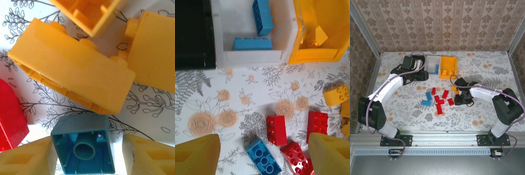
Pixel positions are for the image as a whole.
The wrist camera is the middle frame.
<question>How much must you move, and which ways, to put your fingers on the white bin at (253, 54), in centimeters? No need to be exact. Spell it out.</question>
<answer>two centimetres left, then two centimetres up, then fifteen centimetres forward</answer>
